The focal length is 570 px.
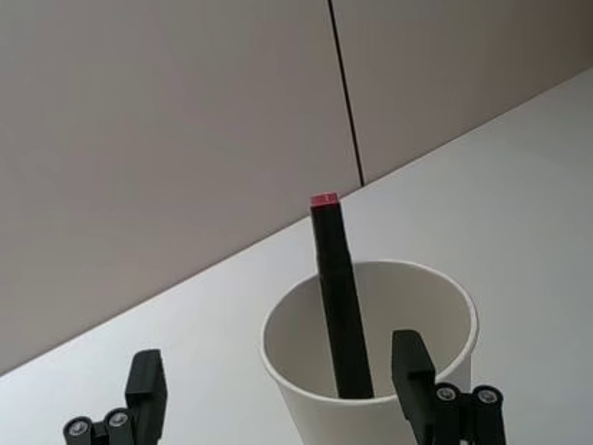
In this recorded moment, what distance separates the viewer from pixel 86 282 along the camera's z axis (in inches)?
18.54

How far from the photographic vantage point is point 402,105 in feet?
2.002

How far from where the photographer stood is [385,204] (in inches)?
22.39

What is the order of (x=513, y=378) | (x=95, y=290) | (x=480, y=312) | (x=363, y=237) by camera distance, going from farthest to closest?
1. (x=363, y=237)
2. (x=95, y=290)
3. (x=480, y=312)
4. (x=513, y=378)

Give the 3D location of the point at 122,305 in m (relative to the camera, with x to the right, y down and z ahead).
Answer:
(-0.153, 0.073, 0.497)

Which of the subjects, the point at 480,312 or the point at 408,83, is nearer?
the point at 480,312

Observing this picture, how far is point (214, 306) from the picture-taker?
18.79 inches

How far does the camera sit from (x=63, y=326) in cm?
47.1

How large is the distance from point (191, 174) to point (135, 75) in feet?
0.331

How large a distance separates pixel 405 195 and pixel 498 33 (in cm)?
24.1

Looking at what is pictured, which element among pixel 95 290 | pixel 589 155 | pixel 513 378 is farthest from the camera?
pixel 589 155

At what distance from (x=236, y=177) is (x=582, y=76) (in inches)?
20.28

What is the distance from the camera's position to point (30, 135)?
40.9 centimetres

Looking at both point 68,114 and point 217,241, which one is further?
point 217,241

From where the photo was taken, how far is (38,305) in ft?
1.483

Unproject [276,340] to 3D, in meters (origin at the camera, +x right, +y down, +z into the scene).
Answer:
(-0.009, 0.052, 0.257)

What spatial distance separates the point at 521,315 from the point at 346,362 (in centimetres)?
18.8

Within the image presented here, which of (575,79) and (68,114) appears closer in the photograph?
(68,114)

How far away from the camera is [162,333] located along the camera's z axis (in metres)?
0.459

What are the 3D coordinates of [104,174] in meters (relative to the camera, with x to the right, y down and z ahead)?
(-0.158, -0.039, 0.452)

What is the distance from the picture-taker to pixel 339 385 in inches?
10.78

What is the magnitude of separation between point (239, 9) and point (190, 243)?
8.38 inches

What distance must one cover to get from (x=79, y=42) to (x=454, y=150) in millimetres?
421
